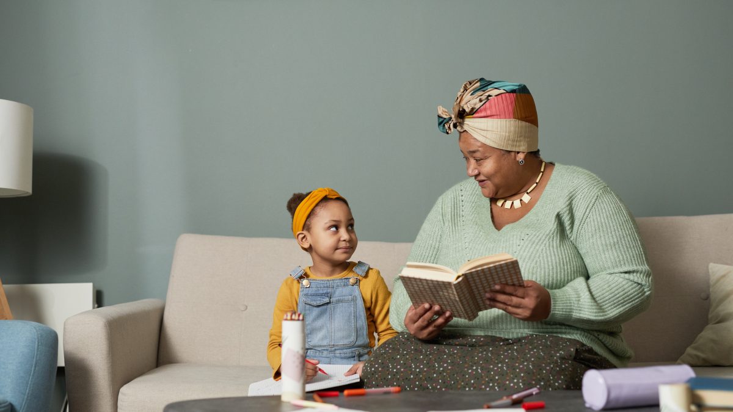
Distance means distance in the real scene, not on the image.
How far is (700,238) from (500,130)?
0.98 metres

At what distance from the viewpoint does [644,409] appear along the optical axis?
3.33 feet

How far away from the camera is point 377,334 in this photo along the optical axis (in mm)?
2084

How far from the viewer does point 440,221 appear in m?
1.89

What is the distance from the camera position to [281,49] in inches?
113

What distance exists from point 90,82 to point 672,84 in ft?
8.04

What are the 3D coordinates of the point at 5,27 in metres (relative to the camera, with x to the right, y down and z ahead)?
(-1.56, -0.77, 2.88)

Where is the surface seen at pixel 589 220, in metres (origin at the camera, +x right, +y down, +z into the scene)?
(0.56, 0.04, 1.66)

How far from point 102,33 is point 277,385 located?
1.89 meters

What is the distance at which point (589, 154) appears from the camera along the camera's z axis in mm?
2734

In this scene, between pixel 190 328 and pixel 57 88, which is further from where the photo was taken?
pixel 57 88

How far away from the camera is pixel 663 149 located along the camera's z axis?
8.89ft

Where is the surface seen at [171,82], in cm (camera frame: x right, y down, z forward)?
(-84, -53, 288)

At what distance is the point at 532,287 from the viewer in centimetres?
145

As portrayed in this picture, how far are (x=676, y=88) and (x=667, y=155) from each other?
0.91 ft

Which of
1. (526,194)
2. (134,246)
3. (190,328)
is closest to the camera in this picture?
(526,194)

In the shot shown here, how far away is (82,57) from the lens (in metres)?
2.89

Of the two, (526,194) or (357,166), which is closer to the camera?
(526,194)

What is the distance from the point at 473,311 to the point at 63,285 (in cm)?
196

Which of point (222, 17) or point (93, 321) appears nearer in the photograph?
point (93, 321)

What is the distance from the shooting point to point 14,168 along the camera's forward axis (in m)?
2.41

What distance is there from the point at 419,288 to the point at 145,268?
1773mm

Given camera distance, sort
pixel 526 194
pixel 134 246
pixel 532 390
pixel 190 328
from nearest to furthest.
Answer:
pixel 532 390 → pixel 526 194 → pixel 190 328 → pixel 134 246
